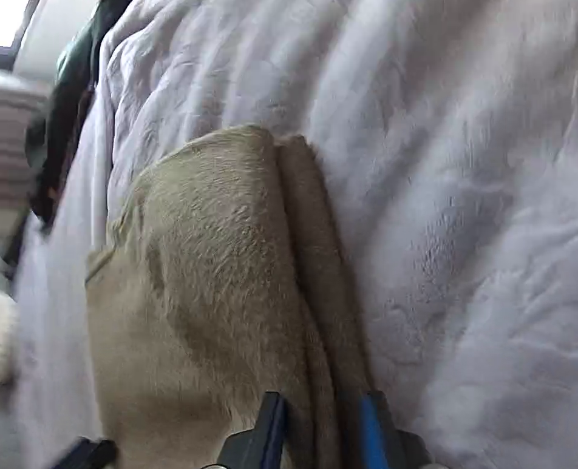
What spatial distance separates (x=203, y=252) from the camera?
0.470 ft

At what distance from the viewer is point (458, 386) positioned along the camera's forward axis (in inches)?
3.64

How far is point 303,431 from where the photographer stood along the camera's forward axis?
103 millimetres

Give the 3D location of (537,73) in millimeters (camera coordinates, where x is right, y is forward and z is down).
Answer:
(74, 91, -56)

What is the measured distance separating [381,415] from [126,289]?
18.3 centimetres

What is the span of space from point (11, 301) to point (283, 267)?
4.934 feet

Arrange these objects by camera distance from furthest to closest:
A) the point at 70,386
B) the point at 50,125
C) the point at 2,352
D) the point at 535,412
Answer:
the point at 2,352 → the point at 50,125 → the point at 70,386 → the point at 535,412

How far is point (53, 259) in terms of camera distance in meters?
0.553

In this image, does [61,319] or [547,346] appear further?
[61,319]

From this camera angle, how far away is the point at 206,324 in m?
0.140

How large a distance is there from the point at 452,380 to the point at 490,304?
25 millimetres

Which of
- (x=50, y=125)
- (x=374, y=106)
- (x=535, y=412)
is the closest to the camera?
(x=535, y=412)

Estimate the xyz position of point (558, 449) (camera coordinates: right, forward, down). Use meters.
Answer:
(0.069, 0.065, 0.052)

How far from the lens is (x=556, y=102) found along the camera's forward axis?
0.086 m

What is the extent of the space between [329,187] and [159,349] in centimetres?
11.8

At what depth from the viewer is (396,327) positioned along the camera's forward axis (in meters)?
0.112

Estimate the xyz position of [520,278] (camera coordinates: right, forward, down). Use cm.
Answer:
(6.2, 8.7, 1.0)

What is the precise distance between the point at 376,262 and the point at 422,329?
0.028 m

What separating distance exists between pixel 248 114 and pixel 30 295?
3.823ft

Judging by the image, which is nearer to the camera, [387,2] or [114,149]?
[387,2]

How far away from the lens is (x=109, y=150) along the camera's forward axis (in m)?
0.453

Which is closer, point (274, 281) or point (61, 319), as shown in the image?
point (274, 281)

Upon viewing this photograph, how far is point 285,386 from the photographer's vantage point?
0.358ft
